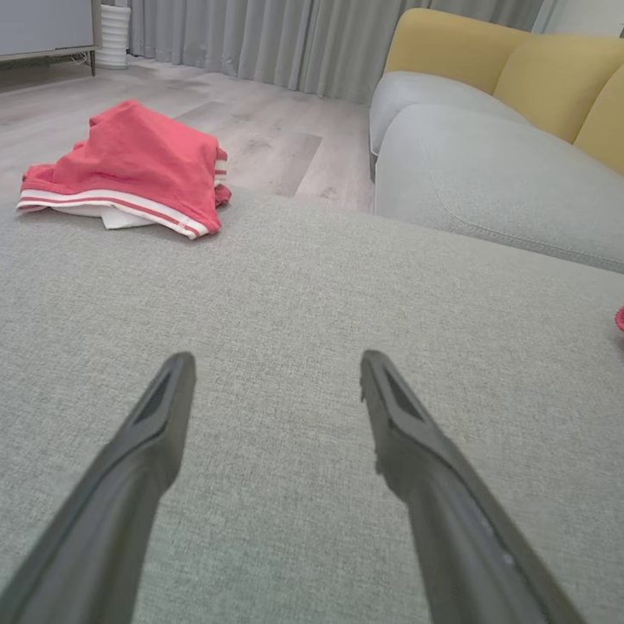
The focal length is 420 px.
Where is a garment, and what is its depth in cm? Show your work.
Pixel: (139, 176)
Edges: (118, 227), (142, 107)
Apparent size = √((142 − 118)² + (227 − 107)²) = 122 px
Physical size ≈ 9.4 cm
Distance from the camera = focal length × physical size ÷ apparent size = 420 × 9.4 ÷ 122 = 32.4 cm
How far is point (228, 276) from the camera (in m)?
0.29
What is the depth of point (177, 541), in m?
0.16
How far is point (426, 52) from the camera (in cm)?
236.3
